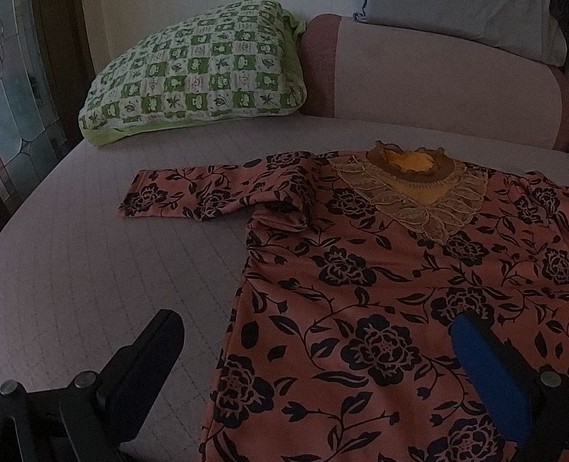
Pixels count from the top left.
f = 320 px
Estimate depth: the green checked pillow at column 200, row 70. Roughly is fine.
approx. 0.56 m
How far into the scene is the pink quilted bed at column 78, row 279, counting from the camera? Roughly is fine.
approx. 0.36 m
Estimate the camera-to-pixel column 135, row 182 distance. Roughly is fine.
approx. 0.50 m
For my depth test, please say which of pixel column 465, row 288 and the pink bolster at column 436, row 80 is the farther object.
the pink bolster at column 436, row 80
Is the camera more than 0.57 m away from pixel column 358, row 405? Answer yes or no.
no
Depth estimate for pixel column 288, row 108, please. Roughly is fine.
approx. 0.61 m
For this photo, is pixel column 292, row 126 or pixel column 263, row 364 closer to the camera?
pixel column 263, row 364
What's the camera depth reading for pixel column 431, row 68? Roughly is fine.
approx. 0.60 m
